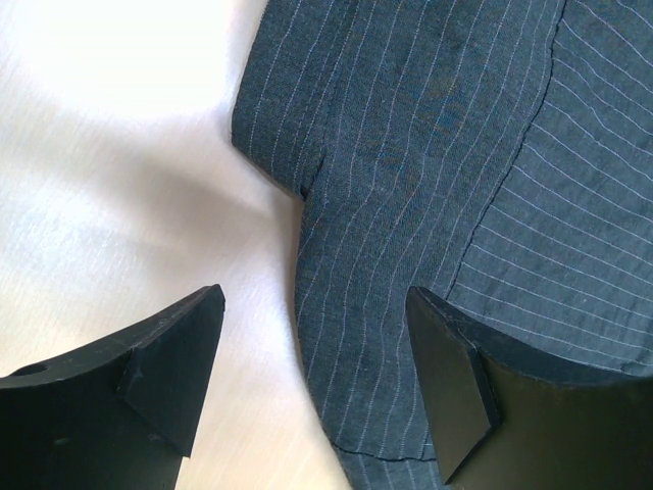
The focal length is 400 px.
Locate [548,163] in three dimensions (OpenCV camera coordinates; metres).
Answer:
(0.118, -0.047, 0.214)

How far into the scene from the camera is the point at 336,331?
199 mm

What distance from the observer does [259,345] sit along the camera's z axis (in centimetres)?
19.6

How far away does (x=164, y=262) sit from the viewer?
0.563 feet

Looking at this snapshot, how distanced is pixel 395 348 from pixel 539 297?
0.098 metres

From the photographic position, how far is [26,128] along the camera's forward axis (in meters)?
0.144

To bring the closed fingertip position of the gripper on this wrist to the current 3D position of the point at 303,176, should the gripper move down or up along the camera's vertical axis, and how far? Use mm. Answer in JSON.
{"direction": "up", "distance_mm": 49}

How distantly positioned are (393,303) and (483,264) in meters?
0.056

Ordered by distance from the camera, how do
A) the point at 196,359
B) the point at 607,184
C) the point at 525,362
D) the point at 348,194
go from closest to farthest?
the point at 525,362 → the point at 196,359 → the point at 348,194 → the point at 607,184

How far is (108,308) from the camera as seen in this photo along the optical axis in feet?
0.555

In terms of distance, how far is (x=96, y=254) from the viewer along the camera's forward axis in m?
0.162

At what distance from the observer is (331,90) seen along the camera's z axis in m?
0.170

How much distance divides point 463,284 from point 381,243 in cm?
5.6

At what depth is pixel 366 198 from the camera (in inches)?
7.30

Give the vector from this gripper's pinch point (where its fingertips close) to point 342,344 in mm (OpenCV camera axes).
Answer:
(12, 31, 52)

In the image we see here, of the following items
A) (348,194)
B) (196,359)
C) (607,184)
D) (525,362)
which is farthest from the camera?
(607,184)

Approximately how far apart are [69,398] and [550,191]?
0.769 feet

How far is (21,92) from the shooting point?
141 millimetres

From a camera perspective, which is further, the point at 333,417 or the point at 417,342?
the point at 333,417

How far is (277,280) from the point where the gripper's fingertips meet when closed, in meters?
0.045

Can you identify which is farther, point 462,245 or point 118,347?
point 462,245

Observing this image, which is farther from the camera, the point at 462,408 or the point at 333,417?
the point at 333,417

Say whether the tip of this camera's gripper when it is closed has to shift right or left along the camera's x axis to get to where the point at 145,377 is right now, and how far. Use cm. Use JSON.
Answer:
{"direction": "left", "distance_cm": 3.5}

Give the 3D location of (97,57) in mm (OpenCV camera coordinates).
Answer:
(-85, -71, 146)

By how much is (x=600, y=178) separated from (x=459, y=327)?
0.624 feet

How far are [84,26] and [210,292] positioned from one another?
106 mm

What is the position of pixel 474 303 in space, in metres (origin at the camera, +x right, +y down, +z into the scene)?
(0.081, 0.029, 0.221)
